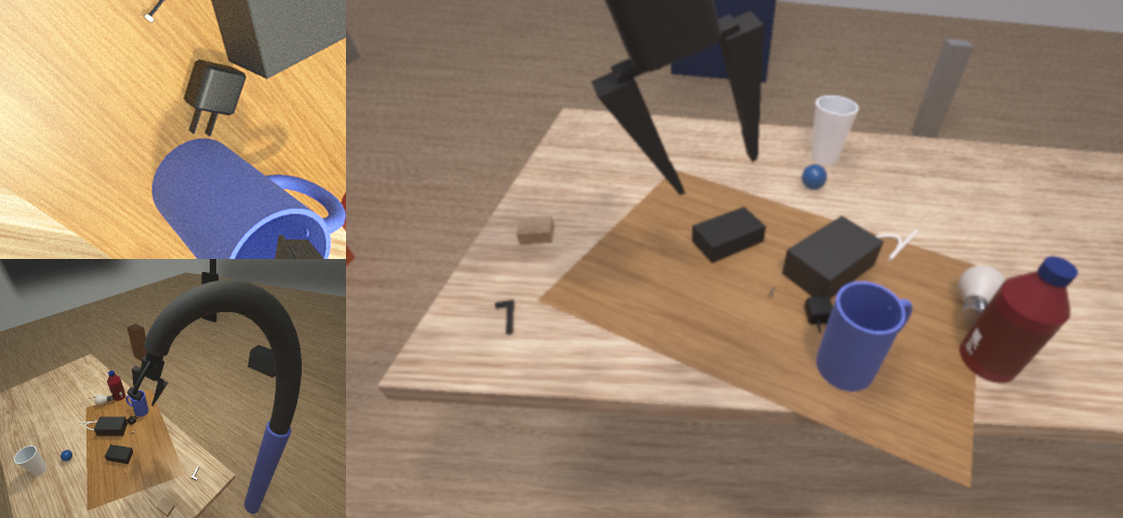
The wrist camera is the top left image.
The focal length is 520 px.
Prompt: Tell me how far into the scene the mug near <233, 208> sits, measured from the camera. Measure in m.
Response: 0.293 metres

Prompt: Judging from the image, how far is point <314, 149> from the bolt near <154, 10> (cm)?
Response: 18.0 centimetres

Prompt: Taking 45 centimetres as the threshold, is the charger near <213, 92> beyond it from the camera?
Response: no

